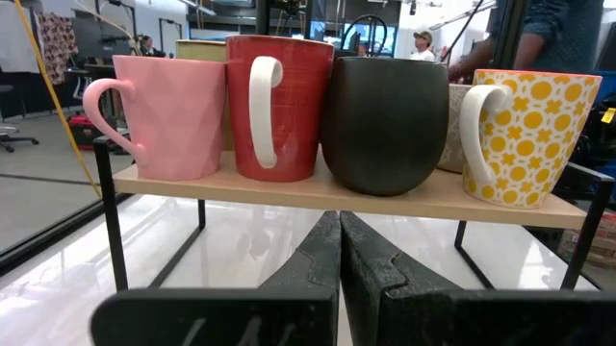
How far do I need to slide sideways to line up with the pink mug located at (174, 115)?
Left by 0.122 m.
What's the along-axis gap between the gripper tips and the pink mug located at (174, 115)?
Approx. 0.160 m.
